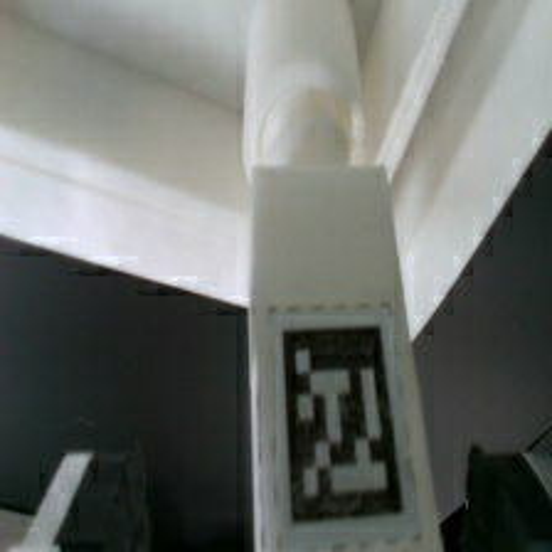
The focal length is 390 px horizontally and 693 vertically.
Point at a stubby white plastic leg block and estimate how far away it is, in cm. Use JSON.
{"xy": [341, 454], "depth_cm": 7.1}
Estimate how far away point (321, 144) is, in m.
0.095
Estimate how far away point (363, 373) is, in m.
0.076
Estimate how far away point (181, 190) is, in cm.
11.4
